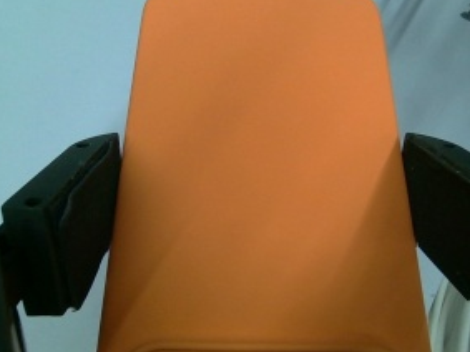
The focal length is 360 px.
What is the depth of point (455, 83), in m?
0.255
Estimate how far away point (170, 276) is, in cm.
7.7
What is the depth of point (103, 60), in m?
0.245
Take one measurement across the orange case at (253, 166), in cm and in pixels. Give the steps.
Physical span ≈ 6.7 cm
Opposite edges: (123, 166), (401, 166)
Apparent span = 401 - 123 = 278 px
